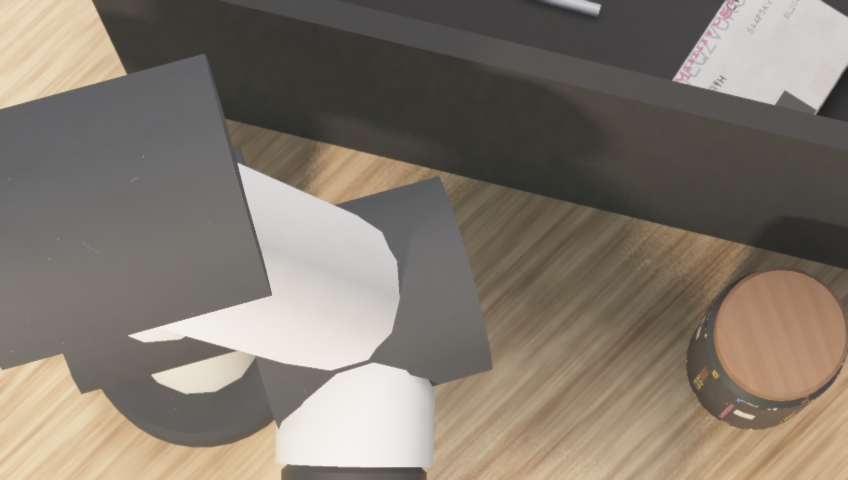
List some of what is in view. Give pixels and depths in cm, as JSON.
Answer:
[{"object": "jar", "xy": [767, 348], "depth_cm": 106.4}]

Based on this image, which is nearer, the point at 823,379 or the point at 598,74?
the point at 598,74

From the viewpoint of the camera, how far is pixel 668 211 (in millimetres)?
1159

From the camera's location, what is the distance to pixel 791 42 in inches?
46.41

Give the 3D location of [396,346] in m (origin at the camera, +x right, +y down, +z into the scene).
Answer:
(-0.011, 0.044, 0.930)

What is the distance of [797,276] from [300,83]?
0.258 m

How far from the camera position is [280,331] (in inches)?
33.69

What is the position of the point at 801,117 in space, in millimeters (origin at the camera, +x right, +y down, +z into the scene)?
(165, -54, 976)

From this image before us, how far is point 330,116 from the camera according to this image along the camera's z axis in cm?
114.1

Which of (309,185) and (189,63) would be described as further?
(309,185)

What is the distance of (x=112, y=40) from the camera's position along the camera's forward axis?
110.1 cm

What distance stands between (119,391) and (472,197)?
0.214 meters

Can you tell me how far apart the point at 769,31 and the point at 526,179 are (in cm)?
15.1

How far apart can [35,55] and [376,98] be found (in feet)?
0.750

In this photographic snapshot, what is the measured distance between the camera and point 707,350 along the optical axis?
1085mm

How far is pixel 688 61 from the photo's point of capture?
1177 millimetres

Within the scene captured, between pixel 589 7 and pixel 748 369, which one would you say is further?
pixel 589 7

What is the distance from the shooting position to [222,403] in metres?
1.137
